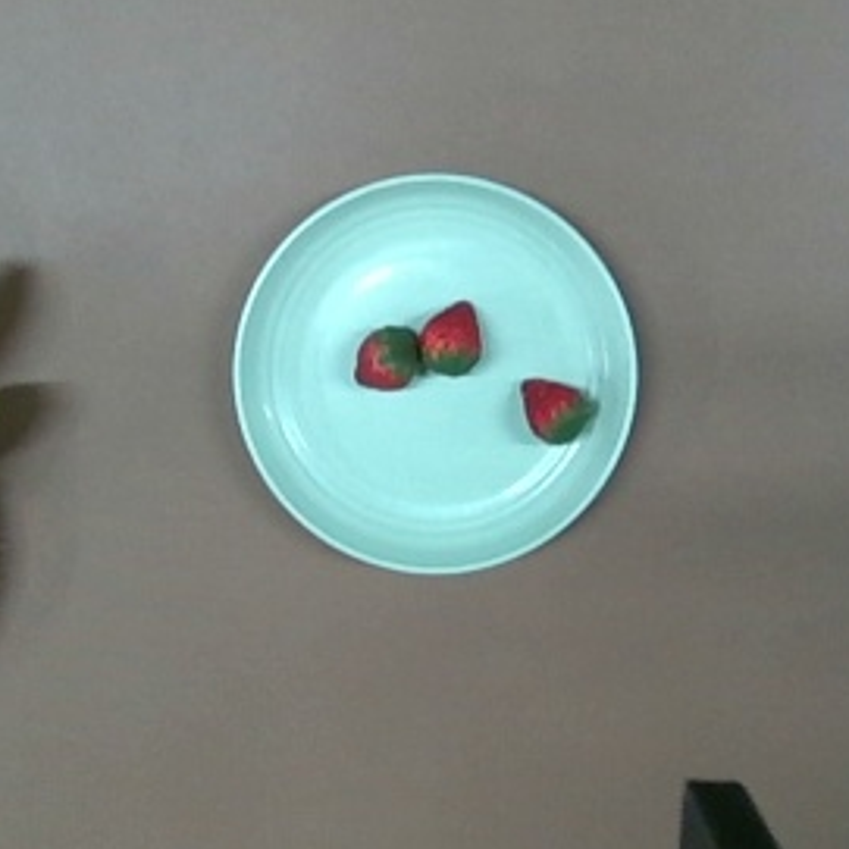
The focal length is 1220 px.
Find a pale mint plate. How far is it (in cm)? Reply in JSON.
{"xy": [430, 477], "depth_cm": 62.5}
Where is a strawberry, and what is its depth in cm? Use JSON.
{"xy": [449, 343], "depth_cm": 58.9}
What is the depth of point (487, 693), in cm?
64.7
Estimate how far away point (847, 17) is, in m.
0.588
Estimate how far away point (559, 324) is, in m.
0.610
